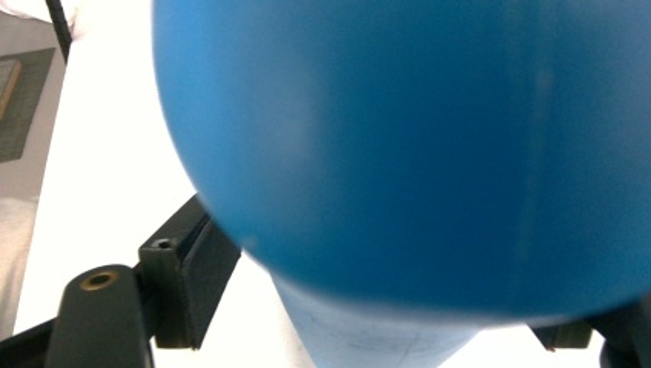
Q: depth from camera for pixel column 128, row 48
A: About 29.3 cm.
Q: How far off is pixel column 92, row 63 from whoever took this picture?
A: About 28.4 cm.
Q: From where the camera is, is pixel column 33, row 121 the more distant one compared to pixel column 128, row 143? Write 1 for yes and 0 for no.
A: 1
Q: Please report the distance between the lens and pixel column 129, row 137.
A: About 23.6 cm.
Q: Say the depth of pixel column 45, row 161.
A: About 108.4 cm.
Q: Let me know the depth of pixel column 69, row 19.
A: About 31.8 cm.
